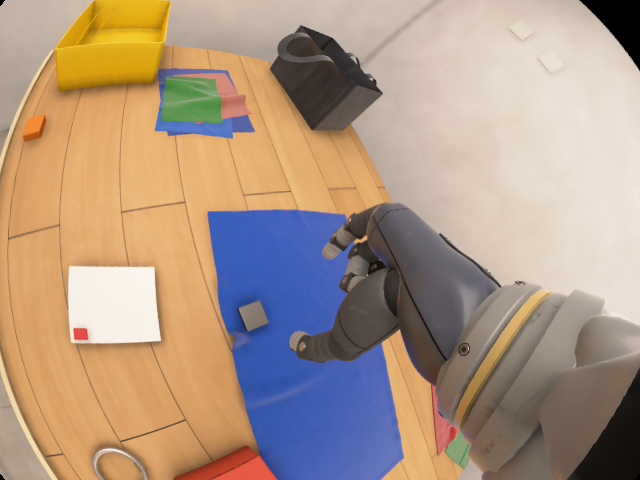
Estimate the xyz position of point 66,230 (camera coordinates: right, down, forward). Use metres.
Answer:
(-0.432, -0.016, 0.241)

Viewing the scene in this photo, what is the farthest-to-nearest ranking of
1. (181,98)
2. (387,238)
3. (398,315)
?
(181,98)
(387,238)
(398,315)

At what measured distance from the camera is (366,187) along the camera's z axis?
2.601 ft

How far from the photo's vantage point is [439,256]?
0.274 ft

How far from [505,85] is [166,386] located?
72.58 inches

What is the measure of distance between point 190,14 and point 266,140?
1.028m

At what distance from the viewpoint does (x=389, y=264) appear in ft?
0.345

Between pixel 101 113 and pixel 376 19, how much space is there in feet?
5.561

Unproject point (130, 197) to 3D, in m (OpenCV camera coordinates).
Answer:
(-0.349, -0.078, 0.338)

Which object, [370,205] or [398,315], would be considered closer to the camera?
[398,315]

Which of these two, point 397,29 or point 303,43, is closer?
point 303,43

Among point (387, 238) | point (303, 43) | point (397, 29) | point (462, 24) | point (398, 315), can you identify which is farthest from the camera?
point (397, 29)

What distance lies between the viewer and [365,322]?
0.098 meters

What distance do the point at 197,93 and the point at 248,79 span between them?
22.9 centimetres

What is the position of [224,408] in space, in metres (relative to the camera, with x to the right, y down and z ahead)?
(-0.161, 0.285, 0.311)

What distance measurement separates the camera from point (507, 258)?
3.659 feet

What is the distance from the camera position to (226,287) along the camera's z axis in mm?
394

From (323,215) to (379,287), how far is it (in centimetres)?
52.0

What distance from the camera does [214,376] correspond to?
32.7 centimetres

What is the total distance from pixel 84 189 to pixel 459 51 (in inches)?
73.79

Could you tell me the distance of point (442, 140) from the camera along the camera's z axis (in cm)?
128.5

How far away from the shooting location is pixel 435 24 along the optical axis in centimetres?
102.7

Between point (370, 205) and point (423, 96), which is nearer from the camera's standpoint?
point (370, 205)
